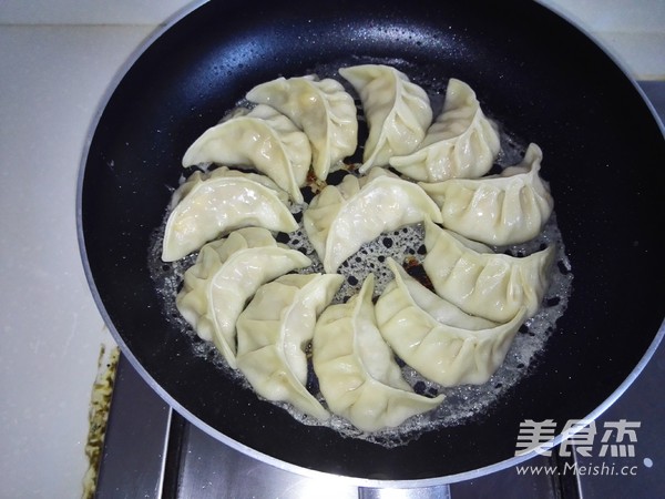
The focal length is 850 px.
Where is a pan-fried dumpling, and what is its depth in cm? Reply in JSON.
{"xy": [361, 367], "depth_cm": 43.1}
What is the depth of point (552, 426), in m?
0.42
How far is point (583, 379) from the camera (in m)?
0.43
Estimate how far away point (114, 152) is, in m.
0.46
